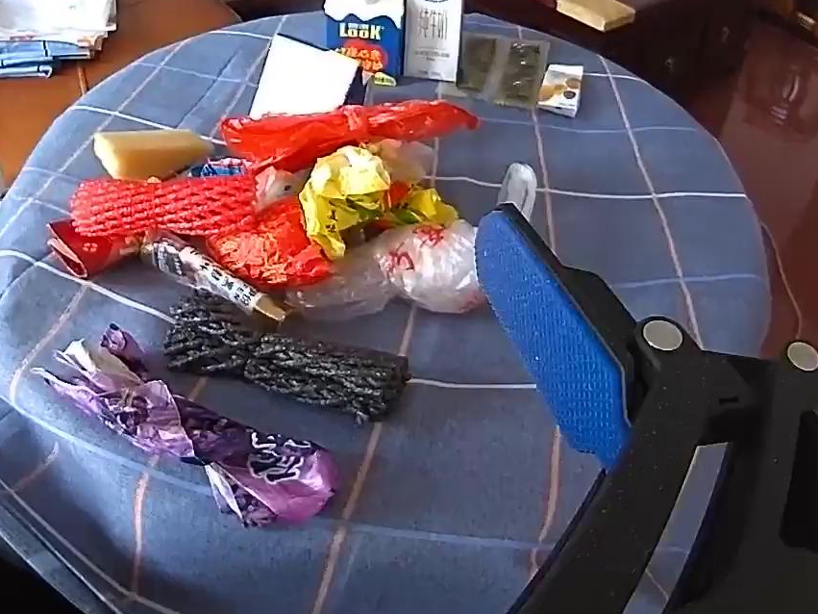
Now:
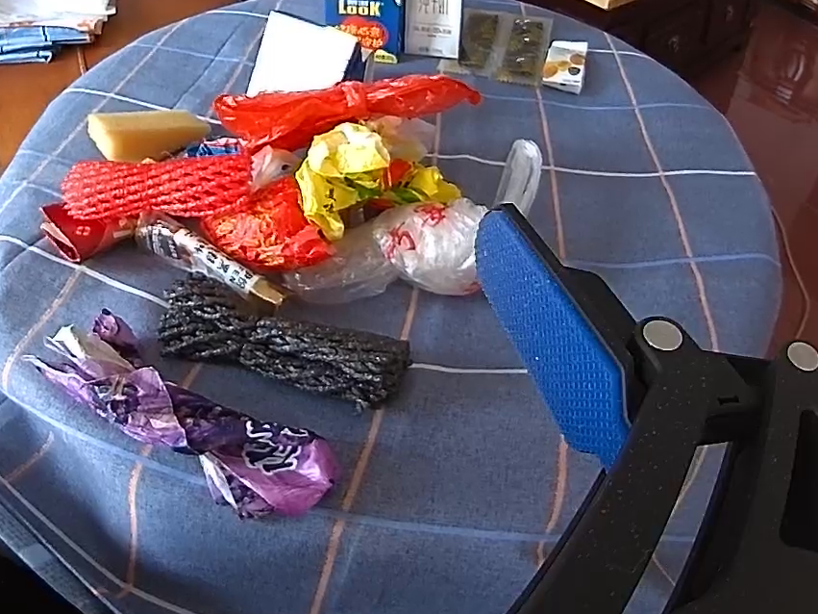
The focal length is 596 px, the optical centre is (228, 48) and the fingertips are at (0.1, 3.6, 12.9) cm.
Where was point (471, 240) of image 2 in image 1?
[469, 258]
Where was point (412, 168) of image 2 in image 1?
[411, 190]
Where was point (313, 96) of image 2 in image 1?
[316, 119]
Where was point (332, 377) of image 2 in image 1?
[334, 391]
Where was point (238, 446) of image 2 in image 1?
[243, 456]
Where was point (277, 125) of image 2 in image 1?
[281, 147]
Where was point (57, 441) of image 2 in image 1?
[63, 452]
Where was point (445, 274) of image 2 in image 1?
[443, 293]
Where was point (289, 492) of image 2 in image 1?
[292, 501]
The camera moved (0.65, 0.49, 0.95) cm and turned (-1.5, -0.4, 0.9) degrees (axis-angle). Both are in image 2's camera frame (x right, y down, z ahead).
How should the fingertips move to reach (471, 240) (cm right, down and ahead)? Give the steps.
Match in image 1: (469, 258)
Lens distortion: too large to triangulate
Estimated depth ~ 27.3 cm
Right of the camera ~ 12.3 cm
Down from the camera ~ 9.7 cm
From the fingertips = (right, down, depth) - fingertips = (12.3, 9.7, 27.3) - (0.1, 3.6, 12.9) = (12.2, 6.1, 14.4) cm
Between the fingers? no
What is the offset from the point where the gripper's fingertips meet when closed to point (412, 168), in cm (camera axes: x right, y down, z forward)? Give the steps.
Match in image 1: (411, 190)
Lens distortion: small
Corrected for the turn = (411, 190) rotated by (1.5, 0.4, -0.9) degrees = (417, 171)
Disparity in x = 417 - 412 = 5 px, too small to triangulate
Estimated depth ~ 33.6 cm
Right of the camera ~ 10.9 cm
Down from the camera ~ 7.1 cm
From the fingertips = (right, down, depth) - fingertips = (10.9, 7.1, 33.6) - (0.1, 3.6, 12.9) = (10.8, 3.5, 20.7) cm
Between the fingers? no
